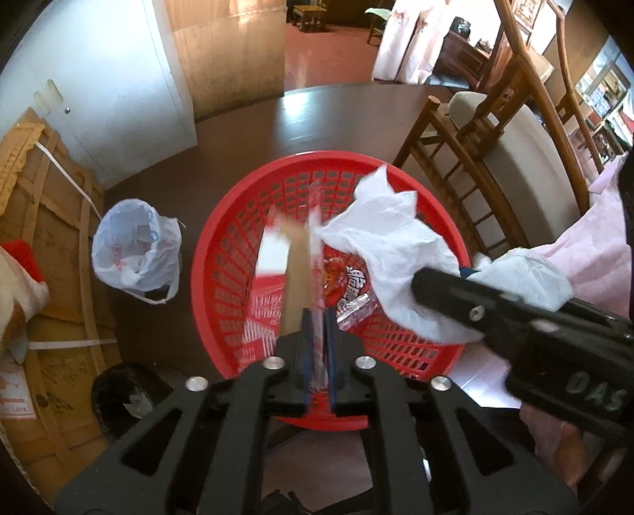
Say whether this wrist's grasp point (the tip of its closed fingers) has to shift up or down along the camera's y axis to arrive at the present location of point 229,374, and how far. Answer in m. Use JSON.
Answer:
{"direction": "down", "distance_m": 0.035}

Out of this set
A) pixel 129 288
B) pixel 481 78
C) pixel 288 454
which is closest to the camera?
pixel 129 288

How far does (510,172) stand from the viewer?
36.1 centimetres

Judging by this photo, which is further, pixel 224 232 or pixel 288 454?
pixel 288 454

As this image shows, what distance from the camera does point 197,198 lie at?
2.549ft

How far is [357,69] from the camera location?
4.694 feet

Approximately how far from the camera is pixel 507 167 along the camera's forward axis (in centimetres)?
36.3

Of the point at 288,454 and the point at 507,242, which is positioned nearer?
the point at 507,242

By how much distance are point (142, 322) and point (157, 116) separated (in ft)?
2.291

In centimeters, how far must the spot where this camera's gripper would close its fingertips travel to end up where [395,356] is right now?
11.6

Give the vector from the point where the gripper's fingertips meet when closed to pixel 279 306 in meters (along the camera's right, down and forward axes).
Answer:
(-0.018, -0.010, -0.018)

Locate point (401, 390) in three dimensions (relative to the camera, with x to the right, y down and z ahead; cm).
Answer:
(2.5, 4.0, 6.1)

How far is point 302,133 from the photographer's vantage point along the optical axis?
3.246 ft

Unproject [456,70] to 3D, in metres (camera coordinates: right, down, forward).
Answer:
(0.923, -1.217, 1.076)

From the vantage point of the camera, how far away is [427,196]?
18.5 centimetres

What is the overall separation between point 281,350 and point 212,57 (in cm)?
126.5

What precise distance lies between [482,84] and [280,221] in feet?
5.474

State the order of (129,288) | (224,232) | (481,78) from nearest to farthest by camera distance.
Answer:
(224,232) < (129,288) < (481,78)

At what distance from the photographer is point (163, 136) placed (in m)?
0.714

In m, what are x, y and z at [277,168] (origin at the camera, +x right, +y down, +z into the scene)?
(-0.030, -0.063, 0.172)

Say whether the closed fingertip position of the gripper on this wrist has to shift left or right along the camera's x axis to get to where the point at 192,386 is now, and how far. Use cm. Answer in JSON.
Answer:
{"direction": "left", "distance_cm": 3.9}

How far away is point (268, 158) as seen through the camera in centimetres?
89.9

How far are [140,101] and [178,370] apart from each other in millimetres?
864

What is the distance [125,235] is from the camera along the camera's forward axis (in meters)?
0.538

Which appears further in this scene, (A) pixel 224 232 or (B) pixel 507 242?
(B) pixel 507 242

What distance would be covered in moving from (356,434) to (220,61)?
1597mm

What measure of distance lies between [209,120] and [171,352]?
983 mm
